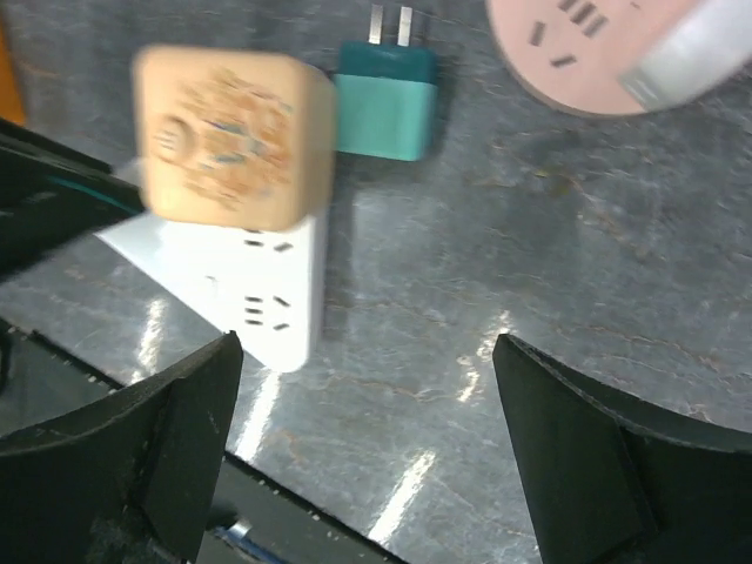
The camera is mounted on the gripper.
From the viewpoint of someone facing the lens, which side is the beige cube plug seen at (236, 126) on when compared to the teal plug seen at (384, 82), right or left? Right.
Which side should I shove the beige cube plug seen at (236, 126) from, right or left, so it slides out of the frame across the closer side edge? Right.
